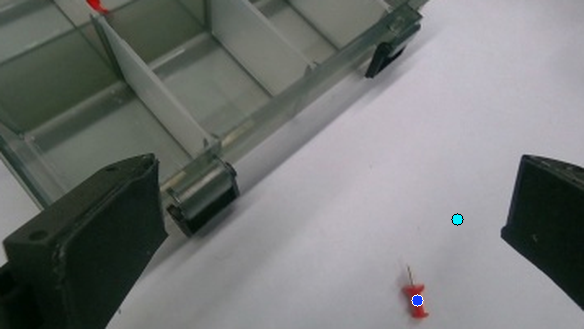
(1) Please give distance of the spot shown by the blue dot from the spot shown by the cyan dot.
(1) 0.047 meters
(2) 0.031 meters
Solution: 1
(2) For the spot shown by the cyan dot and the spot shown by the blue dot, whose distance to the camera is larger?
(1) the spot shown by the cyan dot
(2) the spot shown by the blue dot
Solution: 1
